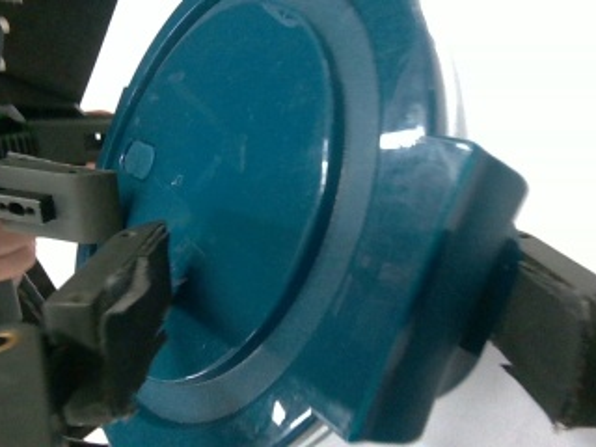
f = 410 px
For the point at (537, 38) versus the point at (237, 265), closer to the camera is the point at (237, 265).
For the point at (263, 418) versus the point at (183, 36), closer to the camera is the point at (263, 418).
For the point at (321, 276) versus the point at (228, 144), closer to the camera is the point at (321, 276).
Relative to the camera, the point at (526, 248) sits at a depth of 0.073 m.
The distance of the point at (183, 36) from the point at (526, 248) is about 0.110 m.
The segment joining the point at (263, 418) and the point at (537, 38) has a length of 0.131 m.
